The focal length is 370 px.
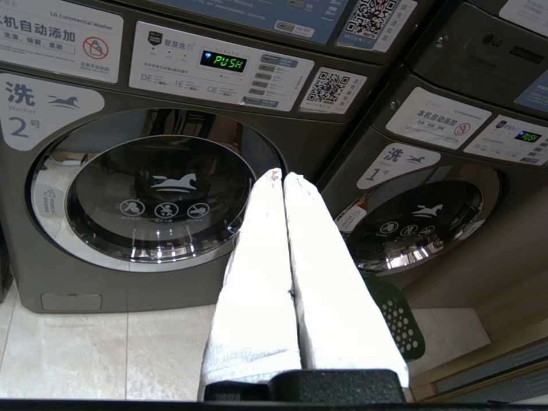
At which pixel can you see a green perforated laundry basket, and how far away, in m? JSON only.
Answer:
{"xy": [399, 325], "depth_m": 1.274}

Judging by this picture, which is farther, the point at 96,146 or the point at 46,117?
the point at 96,146

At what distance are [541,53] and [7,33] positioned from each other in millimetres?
835

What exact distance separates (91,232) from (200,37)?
1.734 ft

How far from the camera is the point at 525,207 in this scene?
3.920ft

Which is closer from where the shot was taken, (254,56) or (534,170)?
(254,56)

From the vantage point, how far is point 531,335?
3.521 feet

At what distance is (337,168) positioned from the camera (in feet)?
2.888

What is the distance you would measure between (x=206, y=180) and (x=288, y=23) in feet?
1.203

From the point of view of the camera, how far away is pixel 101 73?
52.9cm

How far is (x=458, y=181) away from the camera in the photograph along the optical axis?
978 millimetres

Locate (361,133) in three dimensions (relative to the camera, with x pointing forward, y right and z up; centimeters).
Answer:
(80.9, 18.1, 15.3)

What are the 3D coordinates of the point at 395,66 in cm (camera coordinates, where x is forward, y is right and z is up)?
(72.0, 22.5, 26.0)

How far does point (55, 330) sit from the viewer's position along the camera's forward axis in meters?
1.058

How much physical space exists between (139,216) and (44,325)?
0.551 metres

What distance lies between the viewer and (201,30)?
1.687 feet

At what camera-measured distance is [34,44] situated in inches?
18.70

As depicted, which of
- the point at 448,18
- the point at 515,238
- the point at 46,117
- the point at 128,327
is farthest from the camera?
the point at 515,238
